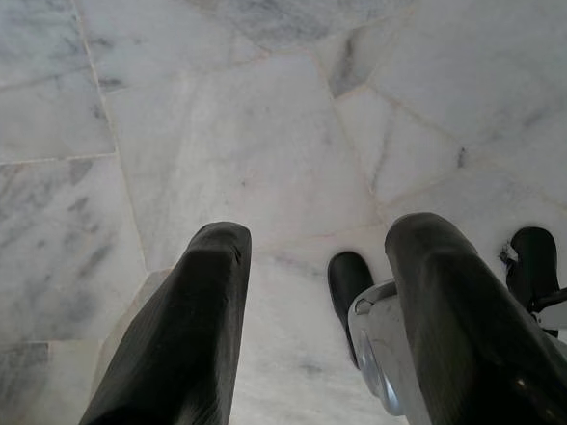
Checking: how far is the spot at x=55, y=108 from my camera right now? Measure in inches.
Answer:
About 27.1 inches.
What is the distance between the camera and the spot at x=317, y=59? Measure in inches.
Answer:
25.6 inches.
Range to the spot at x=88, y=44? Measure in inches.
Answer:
I'd say 26.9 inches.
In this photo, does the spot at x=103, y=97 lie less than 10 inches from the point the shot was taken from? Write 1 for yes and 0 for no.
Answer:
0
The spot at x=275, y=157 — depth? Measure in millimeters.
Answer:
The spot at x=275, y=157 sits about 655 millimeters away.
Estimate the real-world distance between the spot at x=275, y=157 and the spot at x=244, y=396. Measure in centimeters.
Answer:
Around 39.9 centimeters, point to point.
